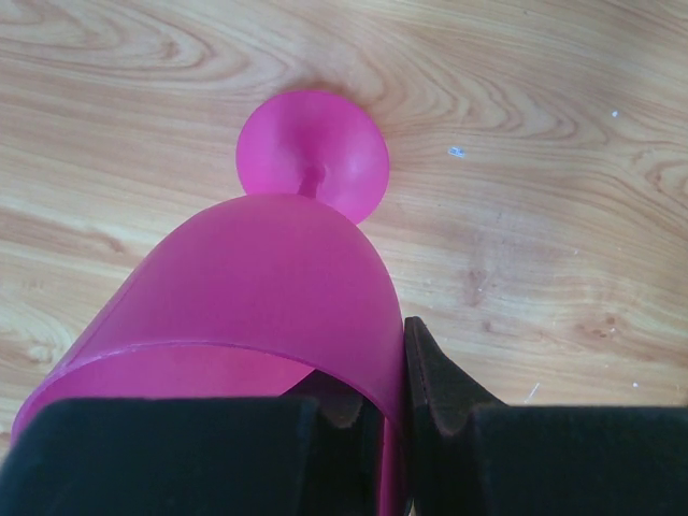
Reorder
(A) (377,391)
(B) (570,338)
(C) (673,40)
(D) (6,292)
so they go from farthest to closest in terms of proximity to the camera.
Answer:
(D) (6,292) → (B) (570,338) → (C) (673,40) → (A) (377,391)

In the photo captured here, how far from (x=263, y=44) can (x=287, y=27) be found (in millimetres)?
14

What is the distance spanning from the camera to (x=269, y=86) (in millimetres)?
234

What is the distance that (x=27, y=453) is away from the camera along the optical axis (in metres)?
0.034

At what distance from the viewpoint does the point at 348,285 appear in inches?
4.19

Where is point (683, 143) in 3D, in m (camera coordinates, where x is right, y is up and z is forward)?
(0.178, 0.060, 0.224)

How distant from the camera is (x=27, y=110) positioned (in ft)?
0.824

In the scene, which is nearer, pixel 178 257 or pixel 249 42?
pixel 178 257

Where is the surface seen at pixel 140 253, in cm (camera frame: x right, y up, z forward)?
(-11.6, 0.3, 28.1)

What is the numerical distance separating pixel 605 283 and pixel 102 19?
298mm

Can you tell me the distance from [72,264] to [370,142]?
7.52 inches

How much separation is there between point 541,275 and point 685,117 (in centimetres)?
11.1

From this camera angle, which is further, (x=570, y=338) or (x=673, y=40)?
(x=570, y=338)

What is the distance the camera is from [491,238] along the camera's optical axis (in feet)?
0.841

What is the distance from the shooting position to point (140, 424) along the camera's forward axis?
0.034 metres

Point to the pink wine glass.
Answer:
(256, 290)

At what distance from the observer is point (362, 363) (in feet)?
0.297

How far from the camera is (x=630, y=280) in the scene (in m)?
0.259
